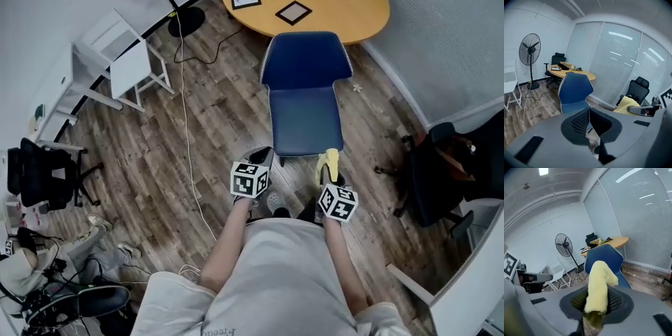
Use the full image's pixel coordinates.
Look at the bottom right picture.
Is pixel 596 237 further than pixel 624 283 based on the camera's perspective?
Yes

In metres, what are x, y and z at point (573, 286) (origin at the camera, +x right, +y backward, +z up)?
(-0.419, -1.279, -0.882)

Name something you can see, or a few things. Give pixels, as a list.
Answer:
- yellow cloth (597, 287)

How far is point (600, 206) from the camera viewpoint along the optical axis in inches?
48.02

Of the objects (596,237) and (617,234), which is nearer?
(617,234)

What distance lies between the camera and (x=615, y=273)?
0.585 m

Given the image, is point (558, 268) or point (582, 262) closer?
point (558, 268)

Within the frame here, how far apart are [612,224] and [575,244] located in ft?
4.622

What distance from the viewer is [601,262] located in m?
0.110

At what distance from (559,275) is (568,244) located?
952mm

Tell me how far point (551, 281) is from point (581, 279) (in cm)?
74.9

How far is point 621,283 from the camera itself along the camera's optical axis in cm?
42.9

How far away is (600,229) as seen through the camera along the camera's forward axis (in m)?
1.683

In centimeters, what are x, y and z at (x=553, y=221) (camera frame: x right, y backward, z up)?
(-122.7, -168.3, 103.4)

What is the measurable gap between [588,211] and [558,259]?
73.97 inches

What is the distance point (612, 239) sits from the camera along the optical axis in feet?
3.377

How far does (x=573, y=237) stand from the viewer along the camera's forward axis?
198.5 centimetres

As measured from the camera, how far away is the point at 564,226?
1830mm
